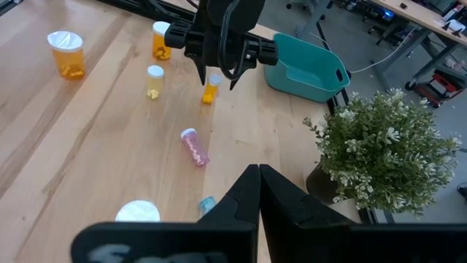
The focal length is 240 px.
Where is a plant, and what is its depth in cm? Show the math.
Position in the image: (390, 164)
Edge pixels: (369, 99), (413, 213)
Apparent size = sqrt((413 - 369)^2 + (213 - 99)^2) = 122 px
Actual size ≈ 15.3 cm
Depth = focal length * actual size / apparent size = 240 * 15.3 / 122 = 30.1 cm
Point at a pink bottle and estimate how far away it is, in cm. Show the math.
Position in the image: (188, 135)
Edge pixels: (186, 129), (203, 165)
Apparent size = sqrt((203 - 186)^2 + (165 - 129)^2) = 40 px
Actual size ≈ 6.5 cm
Depth = focal length * actual size / apparent size = 240 * 6.5 / 40 = 39.0 cm
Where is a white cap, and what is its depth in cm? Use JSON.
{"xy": [66, 41], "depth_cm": 36.3}
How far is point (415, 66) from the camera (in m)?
3.357
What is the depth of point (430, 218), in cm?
177.4
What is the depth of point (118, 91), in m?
0.420
